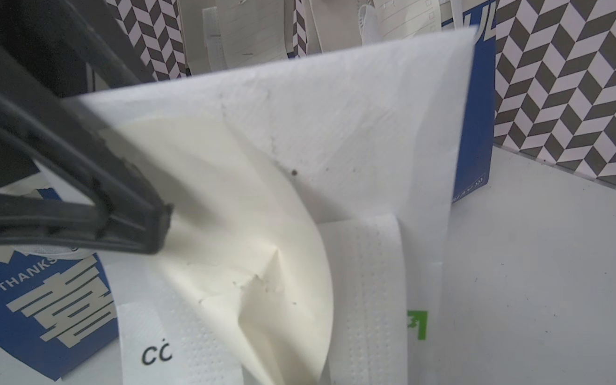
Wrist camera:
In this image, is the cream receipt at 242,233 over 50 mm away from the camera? yes
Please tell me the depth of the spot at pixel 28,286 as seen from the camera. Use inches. Maybe 8.1 in.
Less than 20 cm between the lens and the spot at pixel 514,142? no
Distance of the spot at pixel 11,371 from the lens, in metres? The spot at pixel 11,371 sits about 0.250 m away.
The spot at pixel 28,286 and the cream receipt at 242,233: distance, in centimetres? Around 22.9 cm, point to point.
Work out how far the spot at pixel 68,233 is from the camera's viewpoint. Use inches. I'd estimate 2.9 in.
